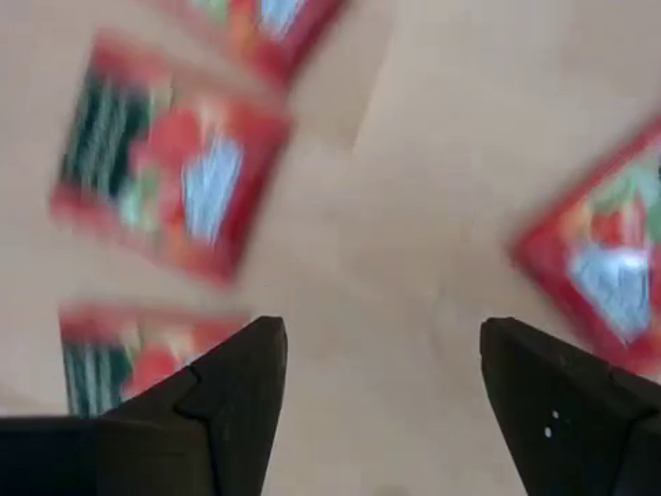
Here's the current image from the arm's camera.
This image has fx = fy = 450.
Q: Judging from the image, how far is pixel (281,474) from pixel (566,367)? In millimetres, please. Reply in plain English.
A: The estimated distance from pixel (566,367) to pixel (281,474) is 139 mm.
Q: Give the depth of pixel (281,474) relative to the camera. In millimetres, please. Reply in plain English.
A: The photo places pixel (281,474) at a depth of 177 mm.
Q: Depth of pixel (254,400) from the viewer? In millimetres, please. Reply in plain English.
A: Seen from the camera, pixel (254,400) lies at a depth of 76 mm.
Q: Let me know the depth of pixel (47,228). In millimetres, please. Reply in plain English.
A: The z-distance from the camera to pixel (47,228) is 174 mm.
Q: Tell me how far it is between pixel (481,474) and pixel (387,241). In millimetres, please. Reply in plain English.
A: Measured point to point, pixel (481,474) and pixel (387,241) are 96 mm apart.
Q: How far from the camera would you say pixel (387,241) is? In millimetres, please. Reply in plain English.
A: The depth of pixel (387,241) is 157 mm.
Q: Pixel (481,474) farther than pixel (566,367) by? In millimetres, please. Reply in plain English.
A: The extra depth of pixel (481,474) over pixel (566,367) is 94 mm.
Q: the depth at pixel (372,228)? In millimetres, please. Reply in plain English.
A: From the viewpoint of this photo, pixel (372,228) is 157 mm away.
